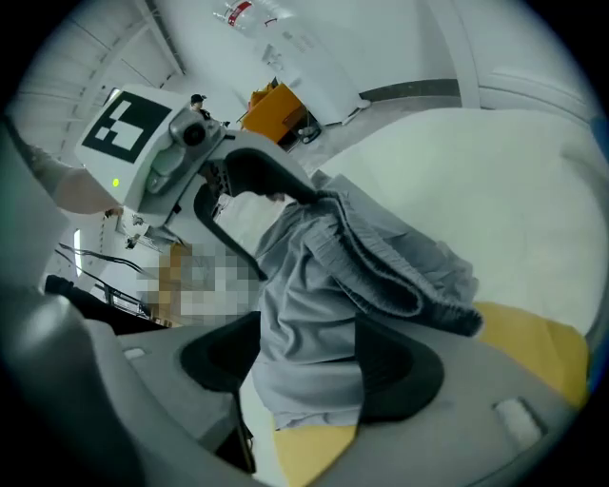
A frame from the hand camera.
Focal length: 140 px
Query: point x=267, y=135 further than 70 inches from cam
A: No
B: Yes
Result: A: No
Query: Estimate the true distance between point x=382, y=227 and point x=322, y=131.
A: 49.4 inches
B: 33.2 inches
Result: A: 49.4 inches
Query: Compute the depth of point x=397, y=207 in camera coordinates.
A: 12.1 inches
B: 3.2 inches
C: 6.2 inches
Result: C: 6.2 inches
Query: How distant is point x=284, y=161 from point x=398, y=243?
A: 1.8 inches
B: 2.7 inches
C: 5.7 inches
D: 3.9 inches
Result: C: 5.7 inches
Query: Determine the distance from point x=267, y=135 to point x=397, y=207.
A: 16.0 inches
B: 30.2 inches
C: 57.1 inches
Result: C: 57.1 inches
Query: Please report how much more distance separates the camera from point x=322, y=131 than from point x=382, y=227.
A: 33.9 inches
B: 20.6 inches
Result: A: 33.9 inches
